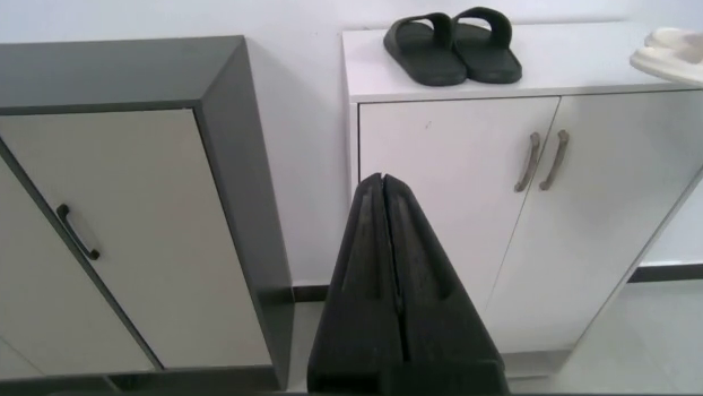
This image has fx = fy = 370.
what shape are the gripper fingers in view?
Long and tapered, narrowing to a tip
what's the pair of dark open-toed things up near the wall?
They're a pair of slide sandals.
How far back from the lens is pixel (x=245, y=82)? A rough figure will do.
Approx. 22 inches
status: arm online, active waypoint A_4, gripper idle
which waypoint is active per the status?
The active waypoint is A_4.
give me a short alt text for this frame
A dark gripper points toward a gap between two cabinets, with footwear on top of the one at right.
